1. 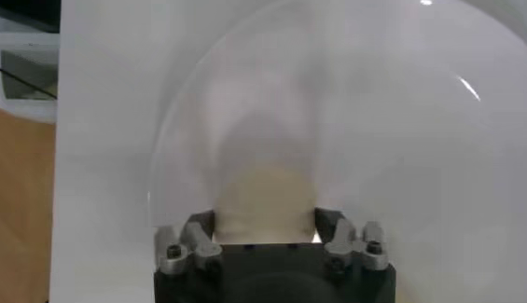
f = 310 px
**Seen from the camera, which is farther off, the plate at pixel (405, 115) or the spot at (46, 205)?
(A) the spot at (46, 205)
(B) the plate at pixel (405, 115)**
A

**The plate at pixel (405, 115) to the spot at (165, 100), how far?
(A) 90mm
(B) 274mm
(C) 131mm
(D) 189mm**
D

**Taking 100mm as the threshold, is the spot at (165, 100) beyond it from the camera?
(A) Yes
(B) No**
A

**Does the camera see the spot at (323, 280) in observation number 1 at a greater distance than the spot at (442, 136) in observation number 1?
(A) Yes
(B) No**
B

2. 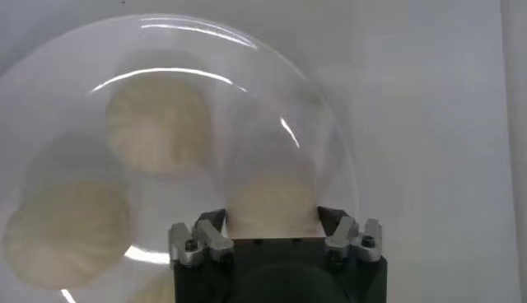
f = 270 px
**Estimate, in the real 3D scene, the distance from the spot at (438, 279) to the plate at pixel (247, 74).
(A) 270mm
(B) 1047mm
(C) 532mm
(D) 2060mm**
A

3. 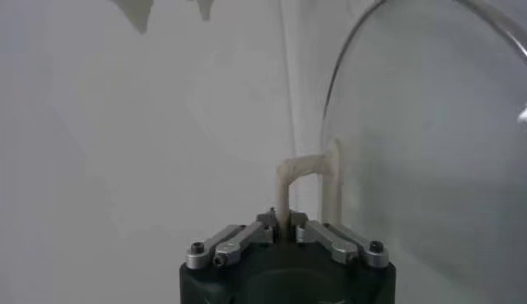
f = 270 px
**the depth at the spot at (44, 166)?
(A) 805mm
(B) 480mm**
B

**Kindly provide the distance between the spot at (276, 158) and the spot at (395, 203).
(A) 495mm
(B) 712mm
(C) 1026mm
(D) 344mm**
D

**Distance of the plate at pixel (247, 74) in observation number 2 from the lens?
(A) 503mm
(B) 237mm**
B

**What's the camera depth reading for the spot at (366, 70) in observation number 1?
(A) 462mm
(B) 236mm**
B

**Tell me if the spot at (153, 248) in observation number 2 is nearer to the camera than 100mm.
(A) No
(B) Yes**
A

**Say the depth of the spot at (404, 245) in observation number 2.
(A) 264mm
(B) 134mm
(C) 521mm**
A

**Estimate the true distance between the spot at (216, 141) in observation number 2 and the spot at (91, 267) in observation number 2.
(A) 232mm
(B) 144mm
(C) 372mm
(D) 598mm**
B

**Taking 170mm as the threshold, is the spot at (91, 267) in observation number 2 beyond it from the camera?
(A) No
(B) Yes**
B

